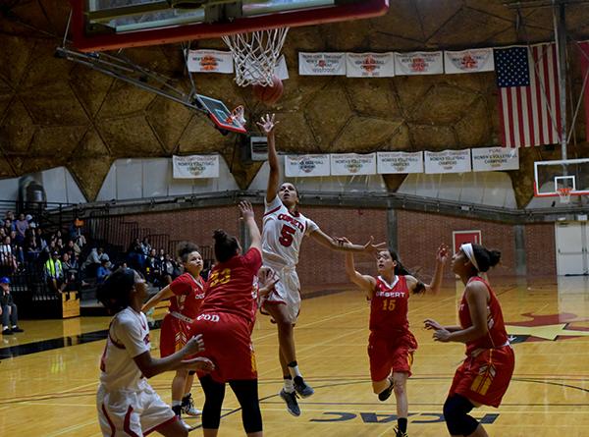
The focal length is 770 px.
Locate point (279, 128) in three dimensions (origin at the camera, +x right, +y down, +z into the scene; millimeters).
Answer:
(-601, -3568, 30578)

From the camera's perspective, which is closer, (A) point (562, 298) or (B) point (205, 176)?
(A) point (562, 298)

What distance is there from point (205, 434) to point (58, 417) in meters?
3.09

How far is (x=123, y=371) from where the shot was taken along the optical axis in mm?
4746

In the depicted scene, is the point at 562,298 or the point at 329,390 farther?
the point at 562,298

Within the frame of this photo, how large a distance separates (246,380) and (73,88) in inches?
1002

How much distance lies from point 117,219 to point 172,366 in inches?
998

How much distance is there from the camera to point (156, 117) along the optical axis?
2980cm

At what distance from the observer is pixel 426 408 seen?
793cm

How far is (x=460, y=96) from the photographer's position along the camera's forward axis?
31.0 m

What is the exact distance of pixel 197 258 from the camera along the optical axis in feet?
25.1

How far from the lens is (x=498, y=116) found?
30.7m

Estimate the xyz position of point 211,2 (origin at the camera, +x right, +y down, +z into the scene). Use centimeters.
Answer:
(-63, -164, 589)

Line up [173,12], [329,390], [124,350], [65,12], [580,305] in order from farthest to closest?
[65,12]
[580,305]
[329,390]
[173,12]
[124,350]

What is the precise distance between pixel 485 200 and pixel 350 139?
19.4ft

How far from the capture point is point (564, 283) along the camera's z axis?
85.4 feet

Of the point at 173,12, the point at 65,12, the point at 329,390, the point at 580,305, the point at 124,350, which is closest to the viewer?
the point at 124,350

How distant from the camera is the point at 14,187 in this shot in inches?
1096

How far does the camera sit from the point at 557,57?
2891 cm

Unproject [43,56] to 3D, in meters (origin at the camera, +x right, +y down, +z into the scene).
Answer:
(-9.12, -5.89, 28.16)

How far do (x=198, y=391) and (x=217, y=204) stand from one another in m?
20.3

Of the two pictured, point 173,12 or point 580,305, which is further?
point 580,305

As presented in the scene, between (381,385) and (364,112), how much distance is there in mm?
24592
